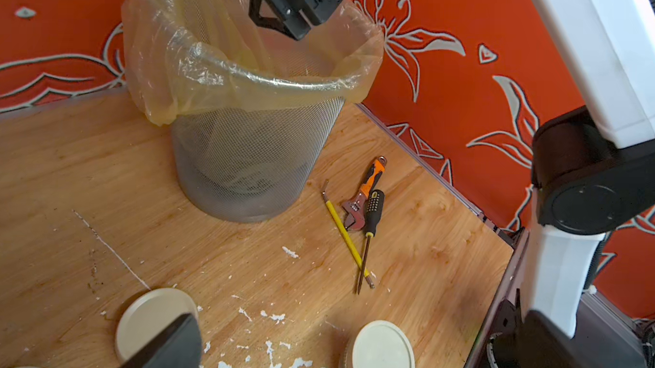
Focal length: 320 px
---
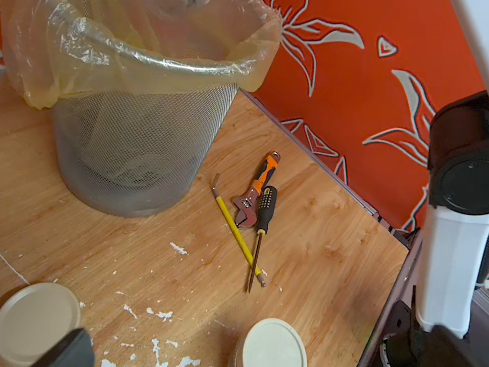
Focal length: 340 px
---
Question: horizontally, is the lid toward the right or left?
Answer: left

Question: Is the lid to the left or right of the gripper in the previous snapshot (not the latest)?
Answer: left

